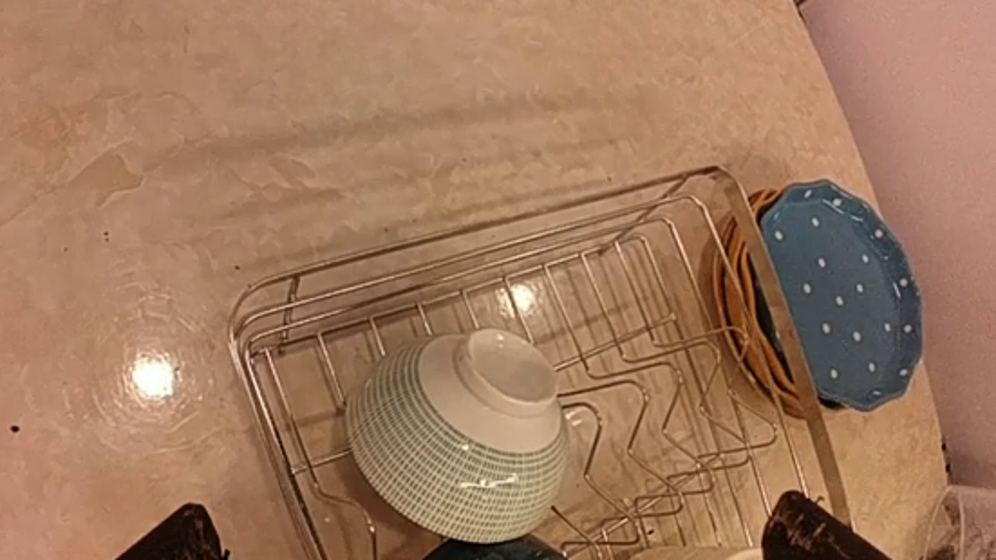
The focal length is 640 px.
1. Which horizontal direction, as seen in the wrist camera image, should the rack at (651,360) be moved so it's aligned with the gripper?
Left
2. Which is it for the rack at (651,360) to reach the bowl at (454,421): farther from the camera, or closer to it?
Closer
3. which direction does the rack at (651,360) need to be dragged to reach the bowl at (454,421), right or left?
Left
